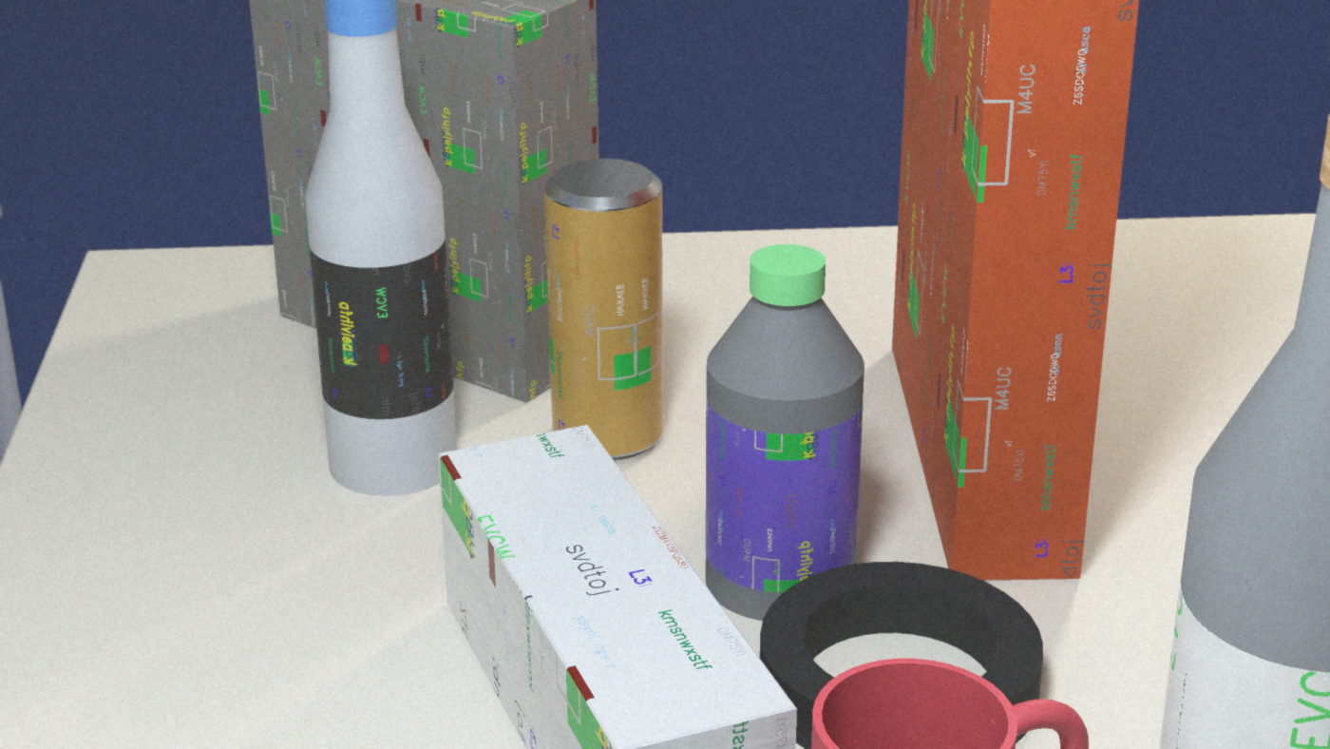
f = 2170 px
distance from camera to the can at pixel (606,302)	97.7 cm
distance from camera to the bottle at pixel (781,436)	86.0 cm
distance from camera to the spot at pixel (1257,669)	62.3 cm
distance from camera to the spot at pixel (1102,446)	103.0 cm
